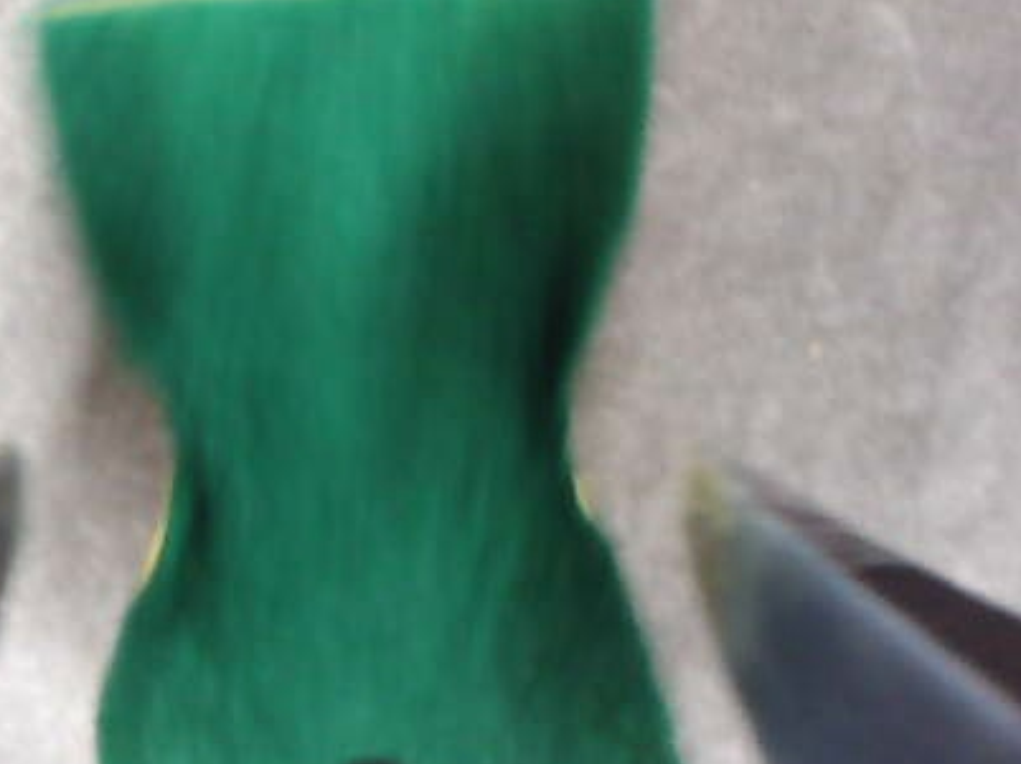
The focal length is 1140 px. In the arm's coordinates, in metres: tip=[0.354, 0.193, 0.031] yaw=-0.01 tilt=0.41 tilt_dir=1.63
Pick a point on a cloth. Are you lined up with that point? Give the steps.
Cloth: at (361, 458)
Spot straight below the gripper: (354, 473)
Gap right in the image ~ 0.002 m
Gap up in the image ~ 0.004 m
Image right, in the arm's axes = (cos(yaw), sin(yaw)) = (cos(-0.01), sin(-0.01)) = (1.000, -0.010)
Image up, in the arm's axes = (-sin(yaw), cos(yaw)) = (0.010, 1.000)
Move = gap right * image right + gap up * image up = 0.002 * (1.000, -0.010) + 0.004 * (0.010, 1.000) = (0.002, 0.004) m
Goal = tip + move = (0.354, 0.193) + (0.002, 0.004) = (0.356, 0.197) m
Distance to move = sqrt(0.002**2 + 0.004**2) = 0.004 m
Lined up (within 0.02 m)? 0.004 < 0.02, so yes
